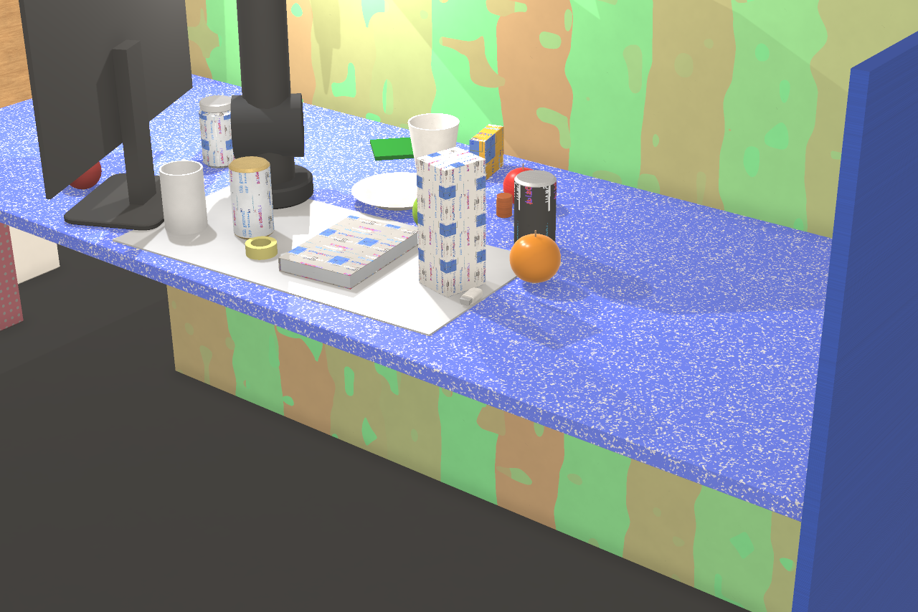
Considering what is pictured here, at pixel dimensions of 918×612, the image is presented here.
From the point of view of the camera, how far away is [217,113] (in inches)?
105.77

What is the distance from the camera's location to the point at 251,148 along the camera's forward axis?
251.6 cm

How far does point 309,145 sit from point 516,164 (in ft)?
1.324

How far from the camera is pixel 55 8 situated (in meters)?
2.239

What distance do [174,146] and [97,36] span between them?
477mm

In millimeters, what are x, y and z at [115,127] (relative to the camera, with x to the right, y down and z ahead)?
(-565, -293, 2471)

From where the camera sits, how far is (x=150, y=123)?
9.712 ft

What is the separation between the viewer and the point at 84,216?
2503 mm

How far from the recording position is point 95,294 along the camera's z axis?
13.369 feet

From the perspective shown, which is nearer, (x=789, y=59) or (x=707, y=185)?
(x=789, y=59)

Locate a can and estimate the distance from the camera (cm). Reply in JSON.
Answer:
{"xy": [251, 197], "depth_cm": 239.5}

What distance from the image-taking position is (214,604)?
2.843 metres

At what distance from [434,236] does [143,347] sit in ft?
5.785

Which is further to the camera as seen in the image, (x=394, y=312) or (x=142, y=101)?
(x=142, y=101)

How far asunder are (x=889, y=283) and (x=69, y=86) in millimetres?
1279

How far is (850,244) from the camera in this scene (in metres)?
1.570

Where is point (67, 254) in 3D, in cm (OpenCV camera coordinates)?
(-112.2, -14.7, 431.3)

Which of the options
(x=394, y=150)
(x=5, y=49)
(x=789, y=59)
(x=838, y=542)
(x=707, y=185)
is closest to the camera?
(x=838, y=542)
